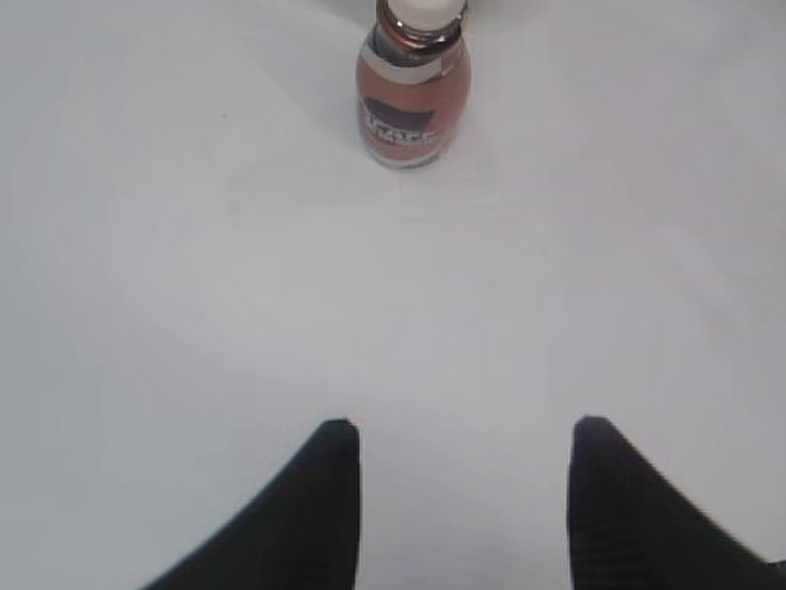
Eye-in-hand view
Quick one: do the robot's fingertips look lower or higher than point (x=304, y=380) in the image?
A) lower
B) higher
A)

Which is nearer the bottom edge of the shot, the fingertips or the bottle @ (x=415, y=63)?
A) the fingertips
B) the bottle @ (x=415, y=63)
A)

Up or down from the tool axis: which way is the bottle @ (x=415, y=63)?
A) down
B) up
B)

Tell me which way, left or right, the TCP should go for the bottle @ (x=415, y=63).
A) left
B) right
A)

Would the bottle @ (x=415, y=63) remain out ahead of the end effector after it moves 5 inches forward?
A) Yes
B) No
A)

